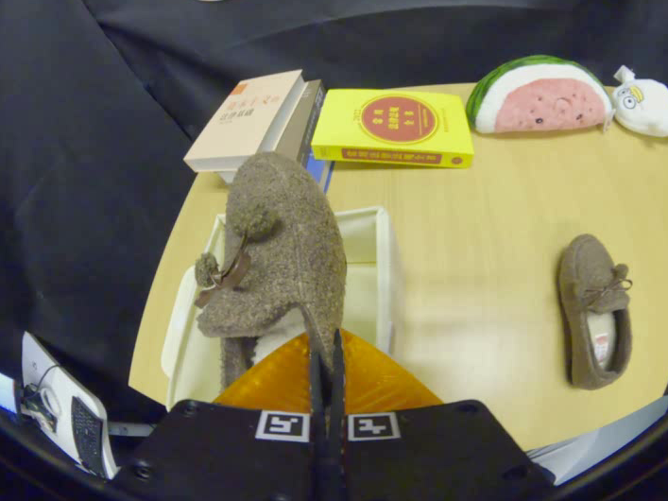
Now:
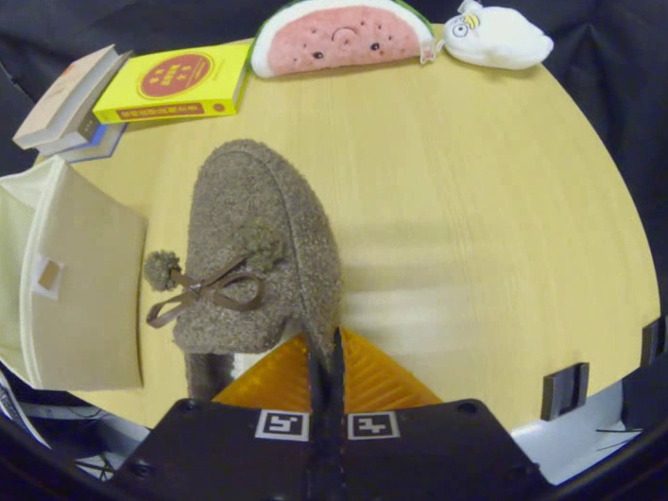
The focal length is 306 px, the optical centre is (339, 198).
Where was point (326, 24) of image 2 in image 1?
[549, 93]
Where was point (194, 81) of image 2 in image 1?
[425, 130]
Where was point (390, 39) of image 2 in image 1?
[590, 110]
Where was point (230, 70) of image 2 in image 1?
[457, 122]
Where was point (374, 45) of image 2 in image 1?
[579, 116]
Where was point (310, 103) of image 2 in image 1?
[535, 164]
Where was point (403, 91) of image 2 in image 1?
[596, 157]
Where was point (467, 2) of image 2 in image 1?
[623, 70]
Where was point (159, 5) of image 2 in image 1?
[334, 33]
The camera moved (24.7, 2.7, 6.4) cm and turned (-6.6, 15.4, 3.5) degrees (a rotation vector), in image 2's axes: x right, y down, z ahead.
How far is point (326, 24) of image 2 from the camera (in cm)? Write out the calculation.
Match in image 1: (549, 93)
Lens distortion: too large to triangulate
Depth by eye ≈ 38.6 cm
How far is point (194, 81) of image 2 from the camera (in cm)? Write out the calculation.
Match in image 1: (425, 130)
Lens distortion: too large to triangulate
Depth by eye ≈ 42.3 cm
